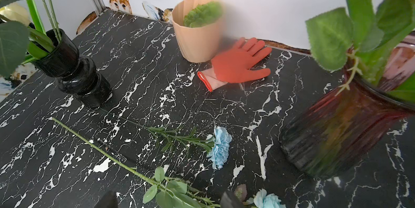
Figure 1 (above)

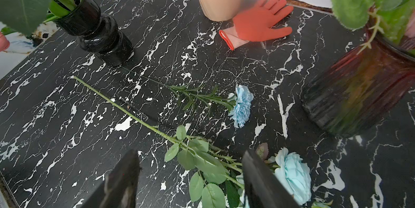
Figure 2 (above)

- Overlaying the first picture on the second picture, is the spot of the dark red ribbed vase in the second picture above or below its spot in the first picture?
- Above.
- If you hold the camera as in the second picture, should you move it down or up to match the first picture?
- Up.
